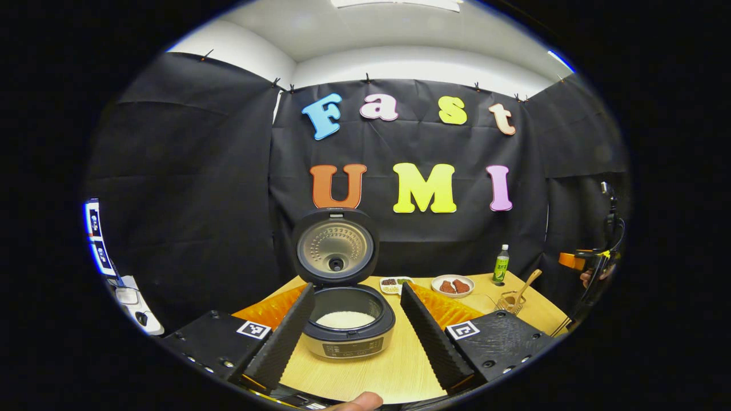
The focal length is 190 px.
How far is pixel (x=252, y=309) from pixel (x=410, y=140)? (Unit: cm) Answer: Looks like 104.3 cm.
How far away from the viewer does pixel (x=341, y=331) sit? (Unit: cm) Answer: About 27.6 cm from the camera.
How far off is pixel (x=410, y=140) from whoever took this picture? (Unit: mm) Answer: The depth is 936 mm.
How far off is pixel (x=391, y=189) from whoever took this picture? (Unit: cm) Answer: 94.9 cm or so.
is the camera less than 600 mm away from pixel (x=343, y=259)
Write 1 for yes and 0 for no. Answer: 1
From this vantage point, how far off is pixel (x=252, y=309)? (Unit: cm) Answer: Somewhere near 8.6 cm.
